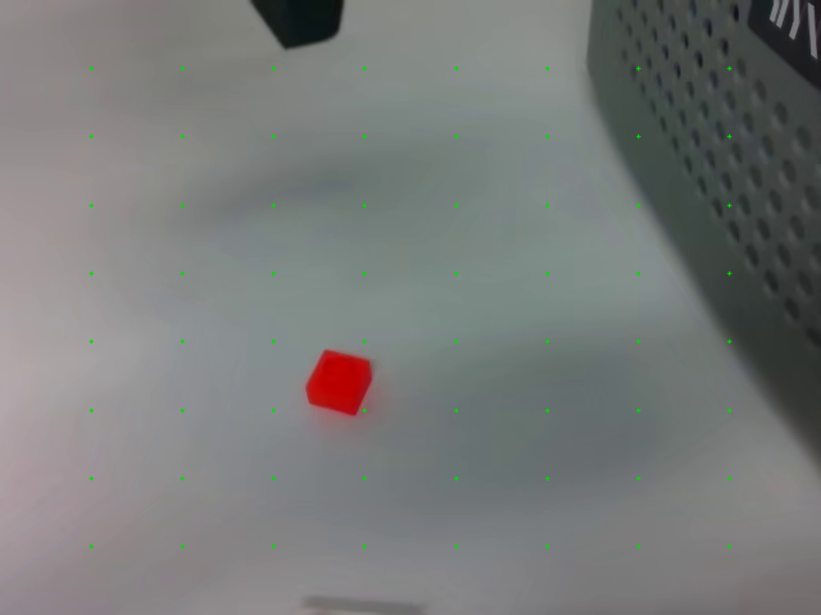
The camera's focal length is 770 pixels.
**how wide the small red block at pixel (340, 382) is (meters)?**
0.018 m, roughly.

